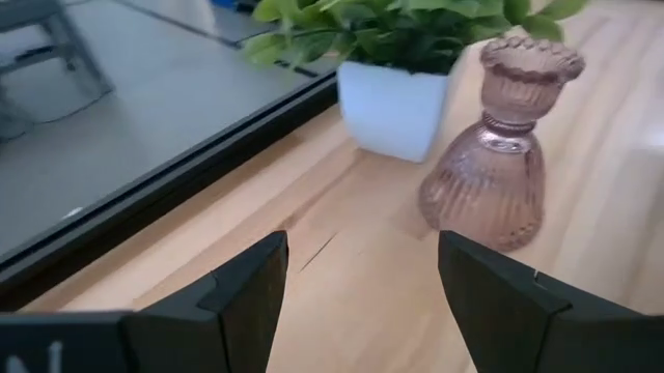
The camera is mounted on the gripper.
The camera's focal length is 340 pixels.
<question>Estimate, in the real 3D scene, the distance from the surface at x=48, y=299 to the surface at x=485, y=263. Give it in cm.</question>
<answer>~19.9 cm</answer>
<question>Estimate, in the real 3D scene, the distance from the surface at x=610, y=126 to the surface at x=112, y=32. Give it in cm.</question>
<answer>~278.8 cm</answer>
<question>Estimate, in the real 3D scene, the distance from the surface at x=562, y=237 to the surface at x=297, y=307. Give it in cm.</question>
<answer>~14.7 cm</answer>
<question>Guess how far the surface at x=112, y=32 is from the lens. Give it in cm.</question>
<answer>~222.2 cm</answer>
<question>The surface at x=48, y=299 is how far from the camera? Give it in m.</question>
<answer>~0.163 m</answer>
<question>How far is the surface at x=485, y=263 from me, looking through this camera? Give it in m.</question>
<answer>~0.080 m</answer>
